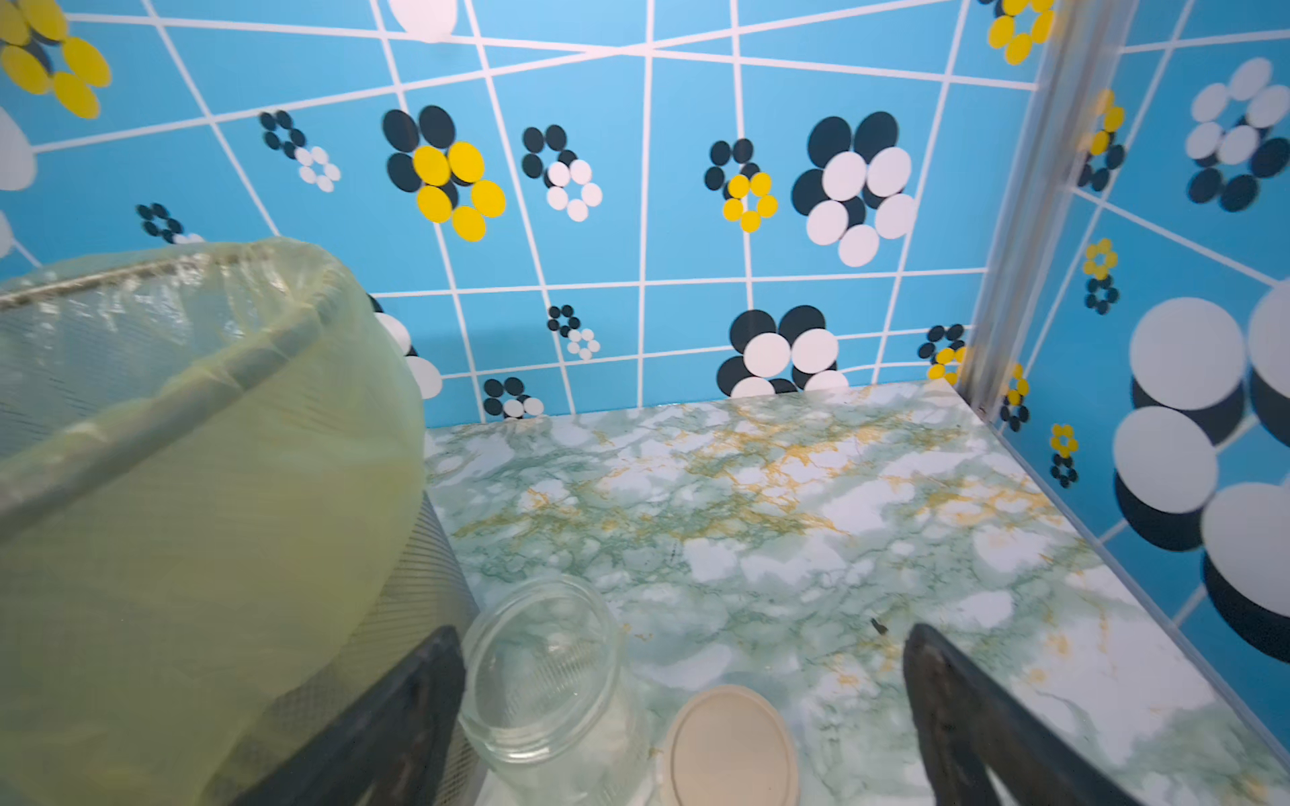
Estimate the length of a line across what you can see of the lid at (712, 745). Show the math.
Real size: about 7.6 cm
Edges: (665, 745), (793, 745)
Size in pixels = 793 - 665 = 128 px
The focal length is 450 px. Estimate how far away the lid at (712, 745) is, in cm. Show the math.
Distance from the camera = focal length * real size / size in pixels = 450 * 7.6 / 128 = 26.7 cm
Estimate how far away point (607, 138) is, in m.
0.425
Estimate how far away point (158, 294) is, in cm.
25.1
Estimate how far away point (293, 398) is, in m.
0.138
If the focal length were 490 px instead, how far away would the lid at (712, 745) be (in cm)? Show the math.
Distance from the camera = focal length * real size / size in pixels = 490 * 7.6 / 128 = 29.1 cm
